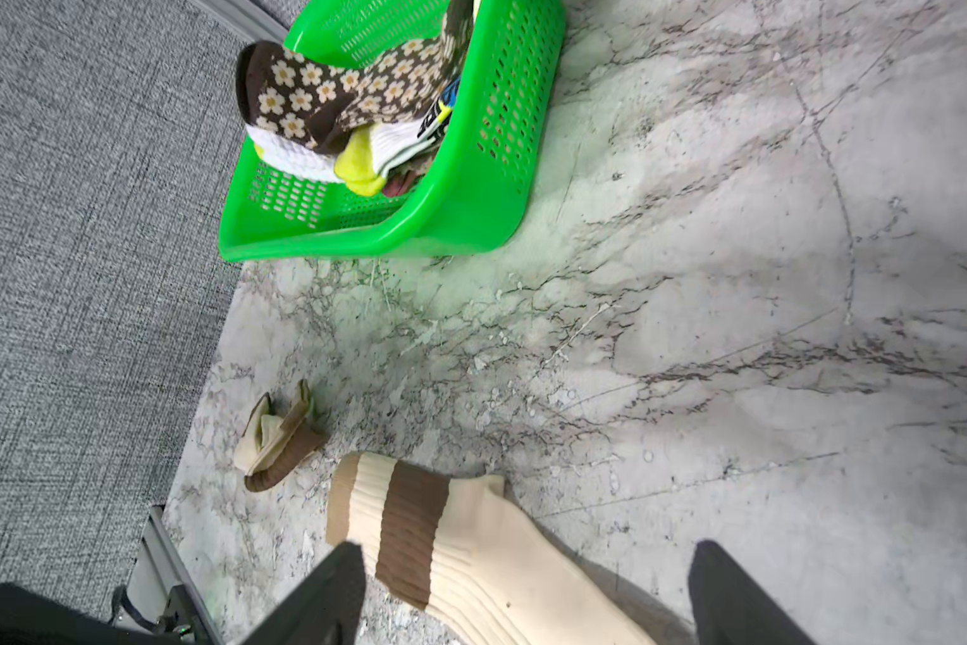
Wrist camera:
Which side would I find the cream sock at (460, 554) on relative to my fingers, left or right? left
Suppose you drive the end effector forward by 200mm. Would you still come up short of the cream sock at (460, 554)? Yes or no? no
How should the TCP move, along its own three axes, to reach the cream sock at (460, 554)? 41mm left, 140mm down, 110mm forward
